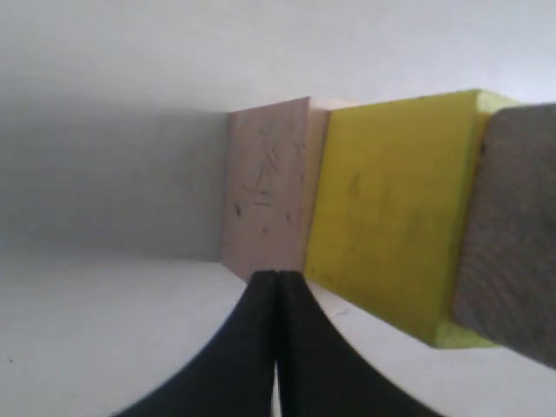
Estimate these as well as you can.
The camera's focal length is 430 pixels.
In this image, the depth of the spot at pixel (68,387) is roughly 195mm.
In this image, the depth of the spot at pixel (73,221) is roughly 190mm.
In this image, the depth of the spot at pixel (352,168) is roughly 135mm.
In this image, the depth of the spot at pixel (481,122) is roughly 97mm.
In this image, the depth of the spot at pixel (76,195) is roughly 190mm.
